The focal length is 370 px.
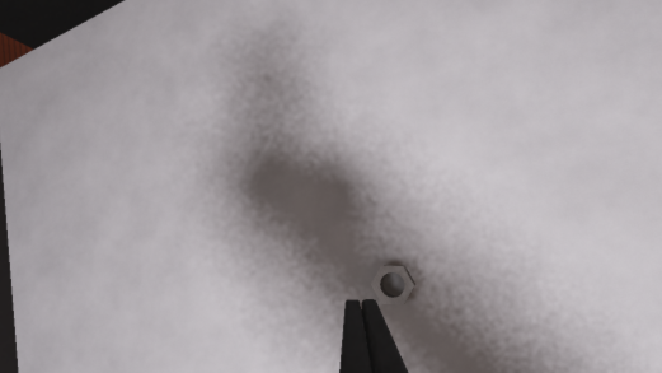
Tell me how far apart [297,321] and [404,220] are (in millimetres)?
138

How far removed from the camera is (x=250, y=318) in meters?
0.364

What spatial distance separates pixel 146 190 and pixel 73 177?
0.372ft

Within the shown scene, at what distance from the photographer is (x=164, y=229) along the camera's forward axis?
0.410m

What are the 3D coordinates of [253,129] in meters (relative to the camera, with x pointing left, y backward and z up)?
(0.083, -0.399, 0.060)

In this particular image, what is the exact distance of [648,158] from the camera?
29.3 centimetres

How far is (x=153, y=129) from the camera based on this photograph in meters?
0.437

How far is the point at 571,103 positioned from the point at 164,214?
41.1cm

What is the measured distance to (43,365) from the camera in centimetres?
42.5

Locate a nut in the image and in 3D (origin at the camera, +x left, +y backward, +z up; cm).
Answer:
(381,289), at (-4.3, -31.9, -8.9)

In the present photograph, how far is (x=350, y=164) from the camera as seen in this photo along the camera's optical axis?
14.24 inches

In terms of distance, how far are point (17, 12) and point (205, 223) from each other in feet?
1.519

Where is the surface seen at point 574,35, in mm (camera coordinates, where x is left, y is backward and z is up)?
(-210, -324, 130)

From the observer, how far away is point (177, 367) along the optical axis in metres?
0.377

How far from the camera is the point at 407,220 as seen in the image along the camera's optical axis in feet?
1.106
